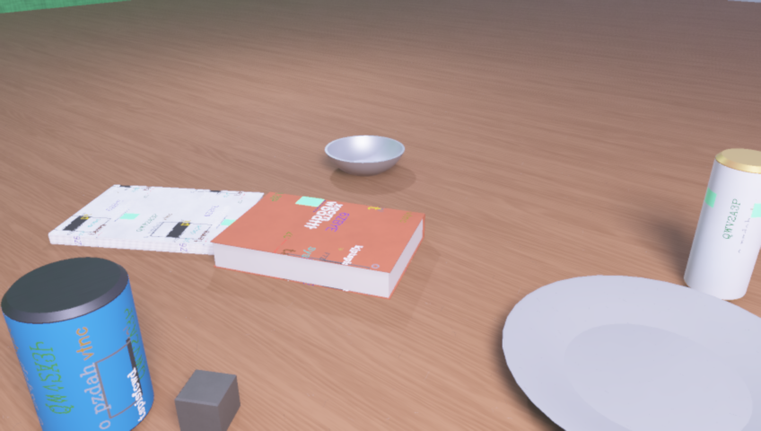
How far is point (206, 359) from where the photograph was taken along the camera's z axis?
0.483 meters

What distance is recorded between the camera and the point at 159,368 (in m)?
0.473

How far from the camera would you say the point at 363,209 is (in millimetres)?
665

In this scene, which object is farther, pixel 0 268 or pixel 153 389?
pixel 0 268

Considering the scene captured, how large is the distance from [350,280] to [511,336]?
0.164 m

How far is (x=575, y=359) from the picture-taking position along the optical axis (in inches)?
18.76

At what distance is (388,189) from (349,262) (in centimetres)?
24.6

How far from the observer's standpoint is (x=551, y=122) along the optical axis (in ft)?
3.451

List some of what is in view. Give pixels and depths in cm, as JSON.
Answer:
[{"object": "book", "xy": [154, 218], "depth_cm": 68.6}, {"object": "can", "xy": [728, 227], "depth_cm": 52.4}]

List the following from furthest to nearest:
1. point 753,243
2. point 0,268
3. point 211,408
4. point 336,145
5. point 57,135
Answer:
point 57,135, point 336,145, point 0,268, point 753,243, point 211,408

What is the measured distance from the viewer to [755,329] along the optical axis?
0.488 metres

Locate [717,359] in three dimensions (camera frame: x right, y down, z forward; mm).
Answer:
(268, 115, 476)

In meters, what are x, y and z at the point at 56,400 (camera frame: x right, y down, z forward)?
(-0.204, 0.117, 0.378)

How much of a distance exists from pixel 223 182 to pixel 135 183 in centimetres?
11.9

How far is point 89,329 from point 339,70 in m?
1.138

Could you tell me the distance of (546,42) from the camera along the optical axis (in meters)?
1.745

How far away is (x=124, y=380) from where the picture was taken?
39.5 centimetres

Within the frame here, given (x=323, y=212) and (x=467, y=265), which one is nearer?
(x=467, y=265)
